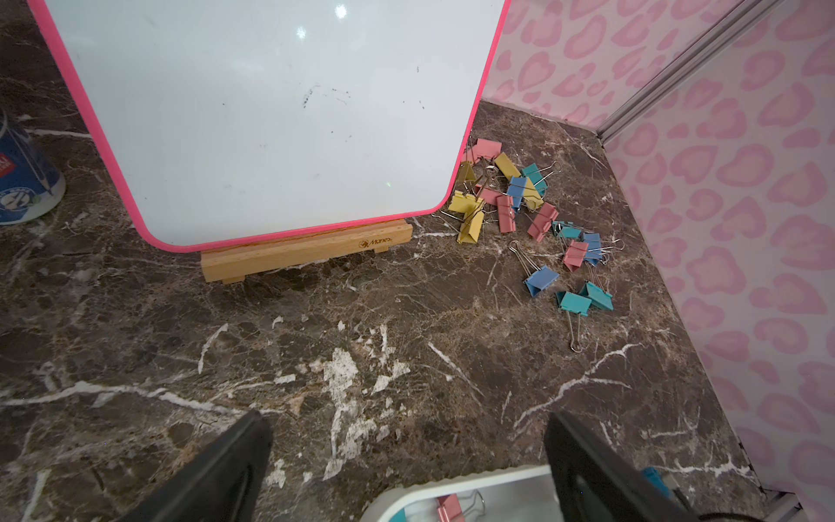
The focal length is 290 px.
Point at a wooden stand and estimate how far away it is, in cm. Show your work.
Position in the image: (307, 253)
Endpoints: (201, 269), (411, 236)
Size in pixels = sqrt((411 - 201)**2 + (269 - 236)**2) = 213 px
Actual size ~ 18.6 cm
Distance from the camera = focal length * actual size / size in pixels = 290 * 18.6 / 213 = 25.3 cm
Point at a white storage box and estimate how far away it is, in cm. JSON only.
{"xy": [451, 486], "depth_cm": 22.4}
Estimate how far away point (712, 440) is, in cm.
45.0
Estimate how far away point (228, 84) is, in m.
0.179
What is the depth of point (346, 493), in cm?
25.1
